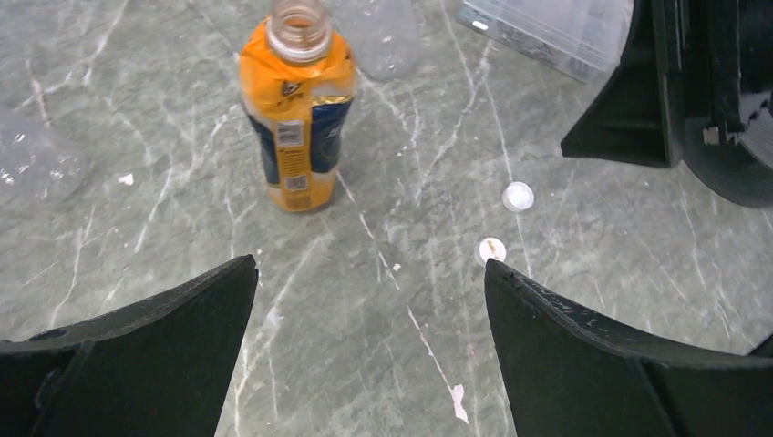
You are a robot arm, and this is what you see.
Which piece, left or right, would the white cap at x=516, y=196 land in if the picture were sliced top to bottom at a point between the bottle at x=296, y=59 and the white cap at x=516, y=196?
right
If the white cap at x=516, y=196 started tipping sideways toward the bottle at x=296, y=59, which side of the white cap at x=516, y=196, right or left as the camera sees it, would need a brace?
left
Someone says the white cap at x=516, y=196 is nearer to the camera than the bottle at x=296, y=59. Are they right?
no
